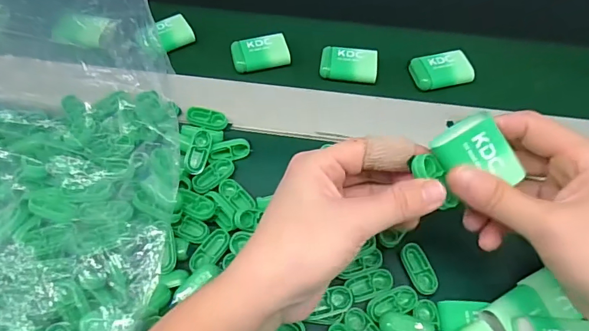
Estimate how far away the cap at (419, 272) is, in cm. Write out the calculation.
Edges: (406, 244), (431, 295)
Physical size ≈ 3.9 cm
Size in pixels = √((431 − 406)² + (295 − 244)²) = 57 px
Focal length ≈ 430 px
Depth = focal length × physical size ÷ size in pixels = 430 × 3.9 ÷ 57 = 29.4 cm
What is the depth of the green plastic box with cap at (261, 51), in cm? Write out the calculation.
Edges: (232, 59), (288, 48)
Physical size ≈ 5.3 cm
Size in pixels = √((288 − 232)² + (59 − 48)²) = 57 px
Depth = focal length × physical size ÷ size in pixels = 430 × 5.3 ÷ 57 = 40.0 cm
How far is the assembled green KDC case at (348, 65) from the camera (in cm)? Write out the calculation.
Edges: (320, 61), (377, 67)
Physical size ≈ 5.2 cm
Size in pixels = √((377 − 320)² + (67 − 61)²) = 57 px
Depth = focal length × physical size ÷ size in pixels = 430 × 5.2 ÷ 57 = 39.2 cm
